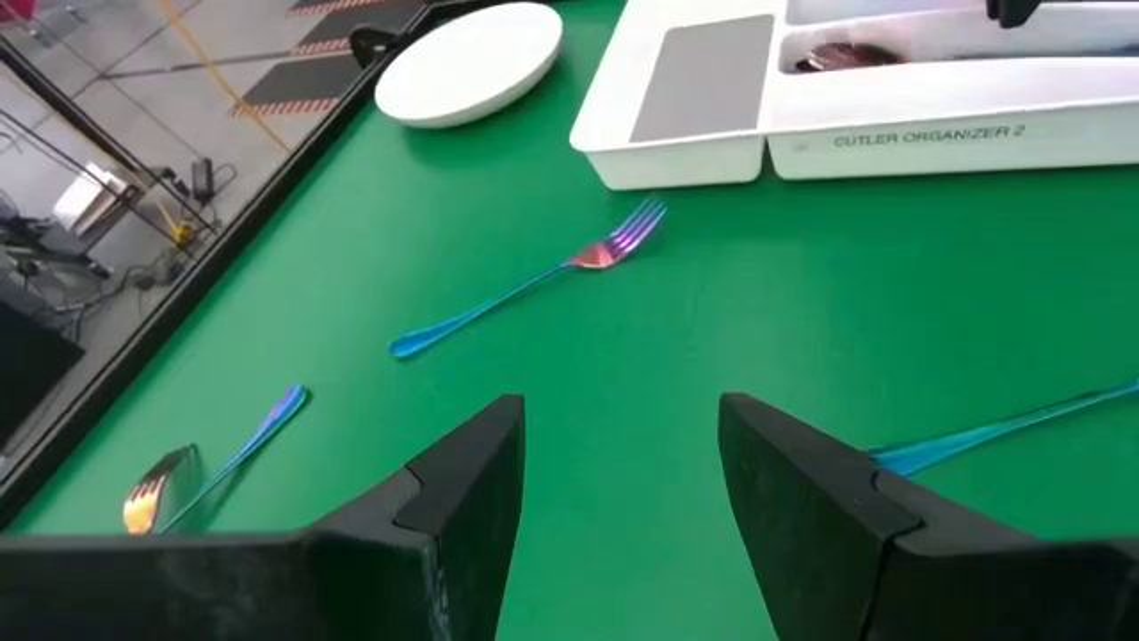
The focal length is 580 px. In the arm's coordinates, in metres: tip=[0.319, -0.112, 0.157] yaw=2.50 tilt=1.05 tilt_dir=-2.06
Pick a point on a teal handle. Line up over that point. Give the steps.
Teal handle: at (1013, 428)
Spot straight below the gripper: (706, 624)
Error right in the picture ≈ 0.143 m
Error up in the picture ≈ 0.068 m
Picture right, in the arm's axes = (cos(yaw), sin(yaw)) = (cos(2.50), sin(2.50)) = (-0.801, 0.598)
Picture up, in the arm's axes = (-sin(yaw), cos(yaw)) = (-0.598, -0.801)
Move = error right × picture right + error up × picture up = 0.143 × (-0.801, 0.598) + 0.068 × (-0.598, -0.801) = (-0.155, 0.031) m
New position = tip + move = (0.319, -0.112) + (-0.155, 0.031) = (0.164, -0.081) m
Distance to move = √((-0.155)² + 0.031²) = 0.158 m
Lined up before the move (within 0.02 m)? 0.158 ≥ 0.02, so no
